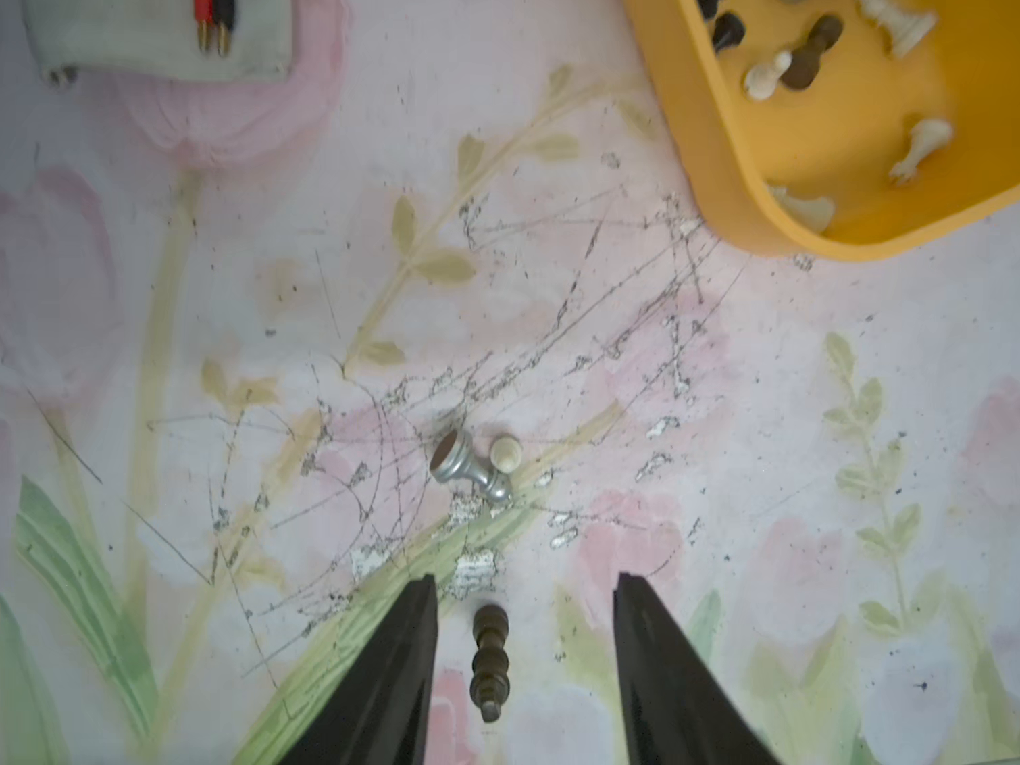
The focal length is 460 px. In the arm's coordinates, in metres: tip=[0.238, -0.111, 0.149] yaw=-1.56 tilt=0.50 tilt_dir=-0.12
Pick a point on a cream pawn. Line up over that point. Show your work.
Cream pawn: at (504, 453)
Going straight down, the gripper lands at: (508, 464)
Error right in the picture: about -0.002 m
Error up in the picture: about 0.005 m
Picture right, in the arm's axes = (cos(yaw), sin(yaw)) = (cos(-1.56), sin(-1.56)) = (0.011, -1.000)
Picture up, in the arm's axes = (-sin(yaw), cos(yaw)) = (1.000, 0.011)
Move = error right * picture right + error up * picture up = -0.002 * (0.011, -1.000) + 0.005 * (1.000, 0.011) = (0.005, 0.002) m
Target = tip + move = (0.238, -0.111) + (0.005, 0.002) = (0.243, -0.109) m
Distance to move = sqrt(0.005^2 + 0.002^2) = 0.005 m
Lined up before the move (within 0.02 m)? 0.005 < 0.02, so yes
